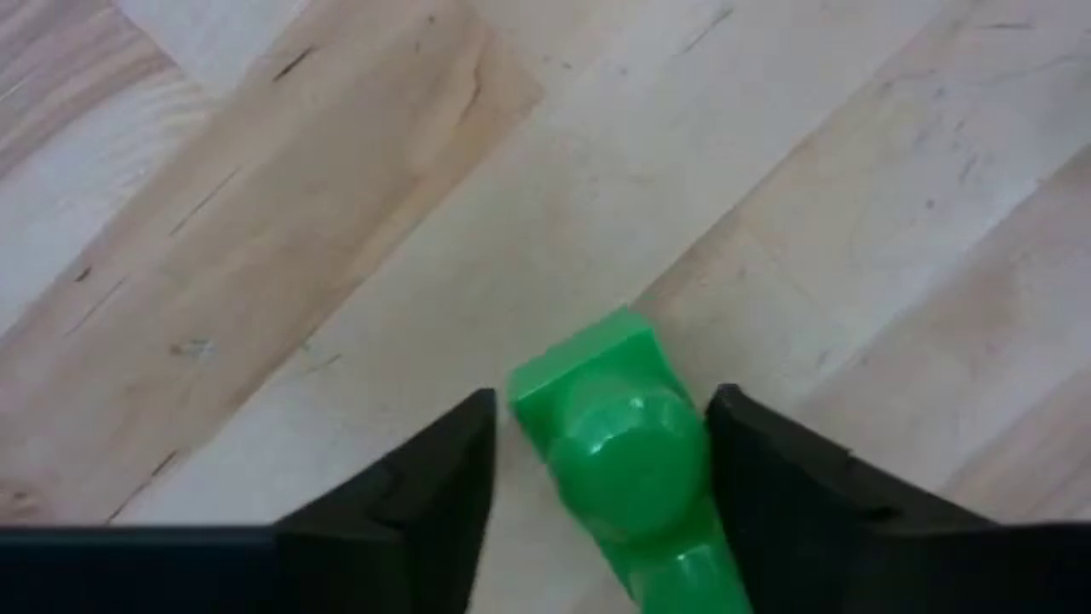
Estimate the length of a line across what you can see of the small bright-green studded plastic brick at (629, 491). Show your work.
Real size ≈ 2.5 cm
Edge pixels: (578, 521), (710, 447)
Size in the image = √((710 - 578)² + (521 - 447)²) = 151 px
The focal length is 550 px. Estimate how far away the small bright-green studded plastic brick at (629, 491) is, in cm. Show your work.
Depth = focal length × real size / size in the image = 550 × 2.5 / 151 = 9.1 cm
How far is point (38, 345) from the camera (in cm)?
11.3
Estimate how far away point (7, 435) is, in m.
0.116
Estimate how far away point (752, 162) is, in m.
0.117
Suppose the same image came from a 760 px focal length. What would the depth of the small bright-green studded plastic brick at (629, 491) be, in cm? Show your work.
Depth = focal length × real size / size in the image = 760 × 2.5 / 151 = 12.6 cm
